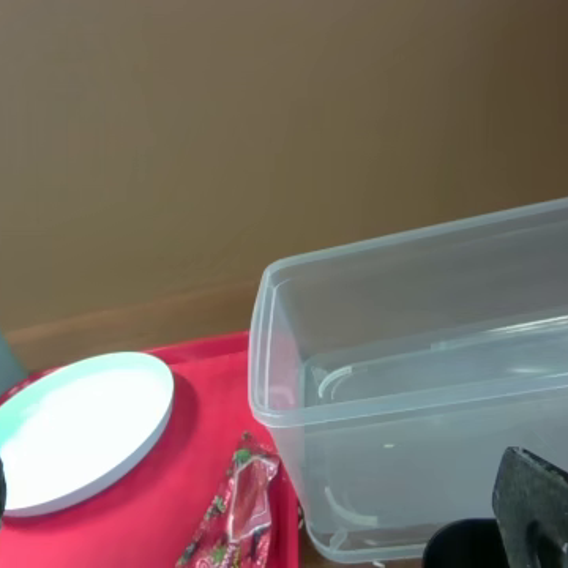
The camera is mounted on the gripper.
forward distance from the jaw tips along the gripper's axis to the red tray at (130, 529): 0.162 meters
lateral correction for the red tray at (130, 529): left
